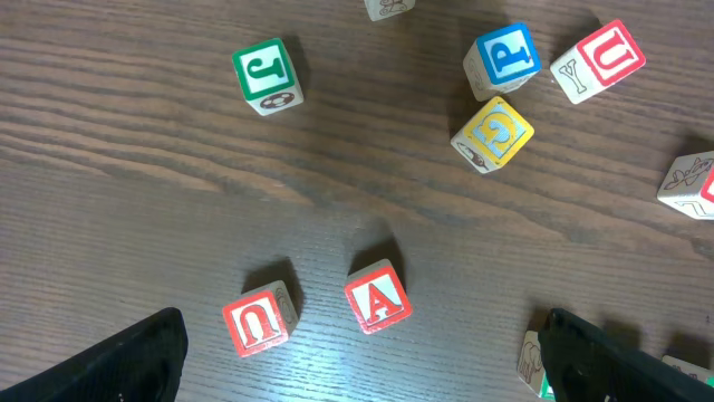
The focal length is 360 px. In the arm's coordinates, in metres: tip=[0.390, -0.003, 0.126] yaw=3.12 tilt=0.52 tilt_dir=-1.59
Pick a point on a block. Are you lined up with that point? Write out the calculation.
Block: at (606, 56)
Going straight down, the gripper lands at: (357, 273)
Offset right in the picture ≈ 0.137 m
Offset up in the picture ≈ 0.124 m
Picture right, in the arm's axes = (cos(yaw), sin(yaw)) = (cos(3.12), sin(3.12)) = (-1.000, 0.022)
Picture up, in the arm's axes = (-sin(yaw), cos(yaw)) = (-0.022, -1.000)
Move = offset right · picture right + offset up · picture up = 0.137 · (-1.000, 0.022) + 0.124 · (-0.022, -1.000) = (-0.140, -0.121) m
Goal = tip + move = (0.390, -0.003) + (-0.140, -0.121) = (0.250, -0.124) m
Distance to move = √((-0.140)² + (-0.121)²) = 0.185 m
Lined up (within 0.02 m)? 0.185 ≥ 0.02, so no
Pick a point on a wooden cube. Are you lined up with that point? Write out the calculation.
Wooden cube: at (261, 316)
Going straight down, the gripper lands at: (357, 273)
Offset right in the picture ≈ -0.053 m
Offset up in the picture ≈ -0.023 m
Picture right, in the arm's axes = (cos(yaw), sin(yaw)) = (cos(3.12), sin(3.12)) = (-1.000, 0.022)
Picture up, in the arm's axes = (-sin(yaw), cos(yaw)) = (-0.022, -1.000)
Move = offset right · picture right + offset up · picture up = -0.053 · (-1.000, 0.022) + (-0.023) · (-0.022, -1.000) = (0.054, 0.022) m
Goal = tip + move = (0.390, -0.003) + (0.054, 0.022) = (0.444, 0.019) m
Distance to move = √(0.054² + 0.022²) = 0.058 m
Lined up (within 0.02 m)? 0.058 ≥ 0.02, so no
